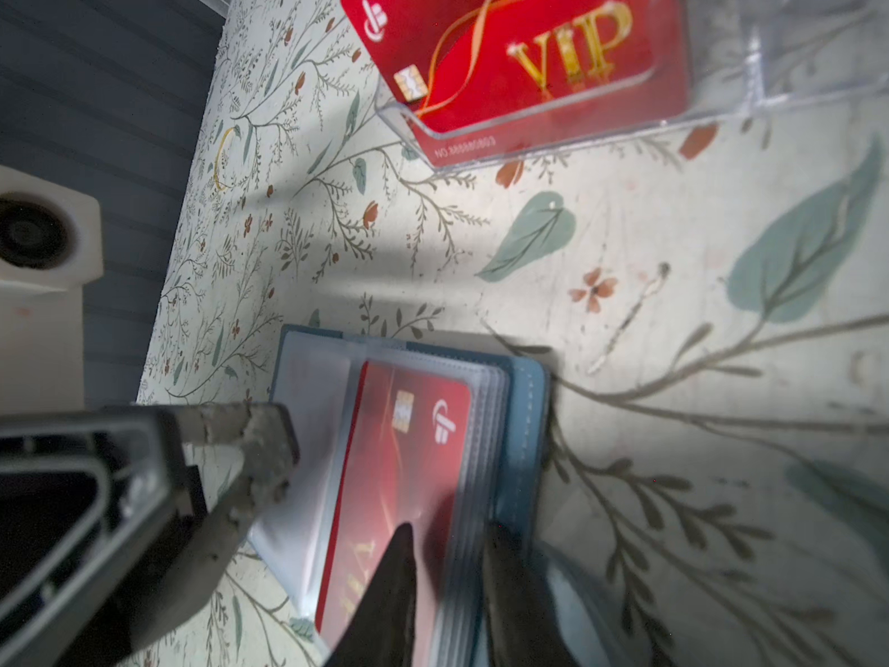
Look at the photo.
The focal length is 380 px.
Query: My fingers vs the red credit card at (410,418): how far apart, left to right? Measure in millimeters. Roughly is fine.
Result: 11 mm to the left
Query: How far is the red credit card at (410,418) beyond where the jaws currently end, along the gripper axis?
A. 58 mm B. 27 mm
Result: B.
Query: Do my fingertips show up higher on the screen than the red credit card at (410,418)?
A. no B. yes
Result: A.
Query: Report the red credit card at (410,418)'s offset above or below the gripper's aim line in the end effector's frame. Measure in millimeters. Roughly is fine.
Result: 16 mm up
